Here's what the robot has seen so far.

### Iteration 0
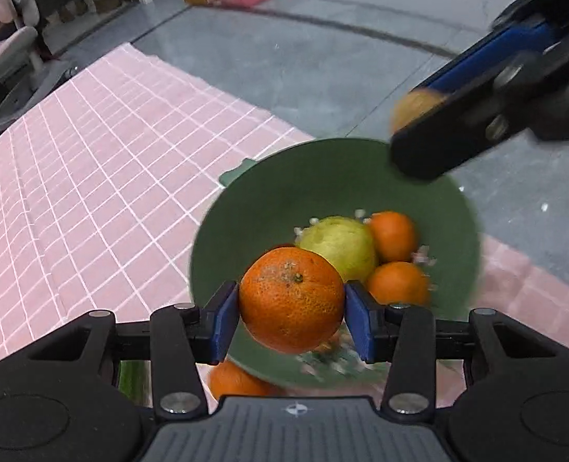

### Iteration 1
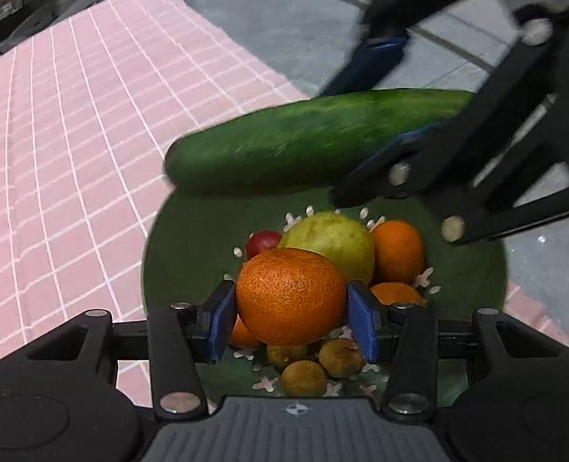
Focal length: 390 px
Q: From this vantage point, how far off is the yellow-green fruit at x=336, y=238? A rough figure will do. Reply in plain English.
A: The distance between the lens and the yellow-green fruit at x=336, y=238 is 21 centimetres.
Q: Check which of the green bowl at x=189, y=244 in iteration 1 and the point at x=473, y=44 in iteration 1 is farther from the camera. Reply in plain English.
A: Depth comparison of the green bowl at x=189, y=244 in iteration 1 and the point at x=473, y=44 in iteration 1: the farther is the point at x=473, y=44 in iteration 1.
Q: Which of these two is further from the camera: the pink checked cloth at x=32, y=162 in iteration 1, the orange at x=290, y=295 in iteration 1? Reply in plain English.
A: Of the pink checked cloth at x=32, y=162 in iteration 1 and the orange at x=290, y=295 in iteration 1, the one with the larger depth is the pink checked cloth.
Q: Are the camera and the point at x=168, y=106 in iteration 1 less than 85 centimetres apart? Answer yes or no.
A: yes
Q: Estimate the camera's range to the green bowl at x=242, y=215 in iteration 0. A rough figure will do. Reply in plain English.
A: As far as I can tell, the green bowl at x=242, y=215 in iteration 0 is 30 centimetres from the camera.
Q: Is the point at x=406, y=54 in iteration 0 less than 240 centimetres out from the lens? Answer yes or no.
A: yes
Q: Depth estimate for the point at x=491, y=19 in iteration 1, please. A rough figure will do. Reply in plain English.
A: Relative to the camera, the point at x=491, y=19 in iteration 1 sits at a depth of 114 centimetres.
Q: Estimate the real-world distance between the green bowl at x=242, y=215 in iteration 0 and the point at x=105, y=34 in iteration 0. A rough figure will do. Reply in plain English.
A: The vector from the green bowl at x=242, y=215 in iteration 0 to the point at x=105, y=34 in iteration 0 has a length of 260 centimetres.
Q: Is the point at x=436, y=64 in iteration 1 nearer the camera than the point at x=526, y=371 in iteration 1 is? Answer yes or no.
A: no
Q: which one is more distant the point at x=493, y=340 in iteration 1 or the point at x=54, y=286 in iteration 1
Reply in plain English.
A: Checking the point at x=493, y=340 in iteration 1 against the point at x=54, y=286 in iteration 1, the farther from the camera turns out to be the point at x=54, y=286 in iteration 1.
